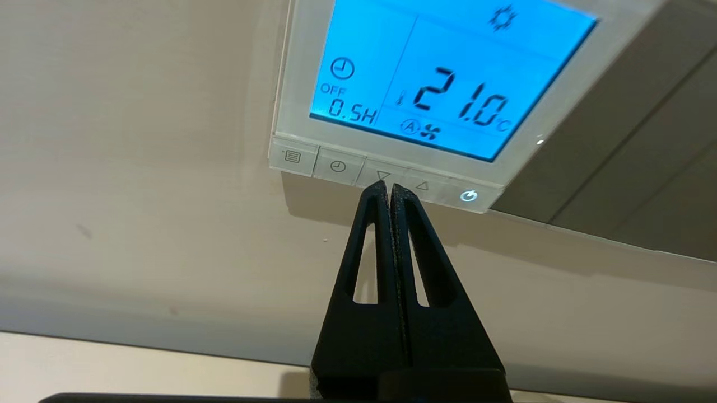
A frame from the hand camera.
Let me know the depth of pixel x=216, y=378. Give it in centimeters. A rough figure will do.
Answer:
25 centimeters or so.
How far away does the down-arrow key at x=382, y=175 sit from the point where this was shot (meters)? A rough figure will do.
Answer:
Somewhere near 0.13 meters.
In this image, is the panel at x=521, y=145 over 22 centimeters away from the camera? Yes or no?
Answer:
No
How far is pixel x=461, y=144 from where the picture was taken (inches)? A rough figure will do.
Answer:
Maybe 5 inches.
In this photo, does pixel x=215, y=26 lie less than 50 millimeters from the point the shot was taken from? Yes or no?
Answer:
No
